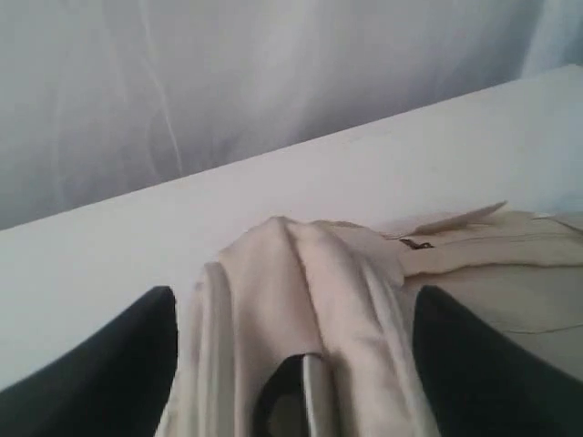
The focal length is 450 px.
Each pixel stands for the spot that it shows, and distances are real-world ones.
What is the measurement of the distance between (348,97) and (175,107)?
0.883ft

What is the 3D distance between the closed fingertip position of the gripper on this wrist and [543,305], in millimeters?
344

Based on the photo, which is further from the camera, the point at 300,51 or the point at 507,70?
the point at 507,70

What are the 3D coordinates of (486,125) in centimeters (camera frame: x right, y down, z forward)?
(29.2, -10.9, 67.2)

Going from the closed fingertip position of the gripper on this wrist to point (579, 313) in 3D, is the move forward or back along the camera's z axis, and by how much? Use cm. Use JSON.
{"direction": "forward", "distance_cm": 25.7}

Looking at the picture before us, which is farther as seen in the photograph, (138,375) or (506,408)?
(138,375)

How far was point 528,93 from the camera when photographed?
747 mm

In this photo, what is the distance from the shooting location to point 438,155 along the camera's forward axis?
61.3 centimetres

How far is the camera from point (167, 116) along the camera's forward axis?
594mm

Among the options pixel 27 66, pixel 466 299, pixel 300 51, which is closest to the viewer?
pixel 466 299

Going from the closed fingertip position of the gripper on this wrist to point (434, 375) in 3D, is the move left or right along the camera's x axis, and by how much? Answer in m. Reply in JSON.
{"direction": "right", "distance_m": 0.032}

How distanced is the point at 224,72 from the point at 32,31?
21.8 cm

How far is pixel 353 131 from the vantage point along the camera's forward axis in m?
0.673

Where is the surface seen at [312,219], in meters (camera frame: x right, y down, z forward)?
(0.026, 0.025, 0.519)

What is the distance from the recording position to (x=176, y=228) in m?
0.517

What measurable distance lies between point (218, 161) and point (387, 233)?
292mm

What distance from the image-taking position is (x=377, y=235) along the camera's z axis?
0.448m

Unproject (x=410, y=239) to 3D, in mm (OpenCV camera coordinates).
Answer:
(118, 41, 443)

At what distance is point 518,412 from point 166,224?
1.609 feet

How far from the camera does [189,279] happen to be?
1.493 feet

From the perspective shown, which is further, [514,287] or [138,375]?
[514,287]

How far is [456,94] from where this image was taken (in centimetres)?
80.8

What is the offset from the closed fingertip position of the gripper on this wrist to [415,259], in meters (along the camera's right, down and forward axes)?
(0.113, 0.024, 0.291)

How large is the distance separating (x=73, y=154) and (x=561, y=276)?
0.557 metres

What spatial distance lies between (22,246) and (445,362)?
0.525 meters

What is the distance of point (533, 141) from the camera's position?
63.3 cm

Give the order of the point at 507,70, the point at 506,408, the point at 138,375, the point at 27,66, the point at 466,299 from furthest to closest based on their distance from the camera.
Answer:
the point at 507,70 > the point at 27,66 > the point at 466,299 > the point at 138,375 > the point at 506,408
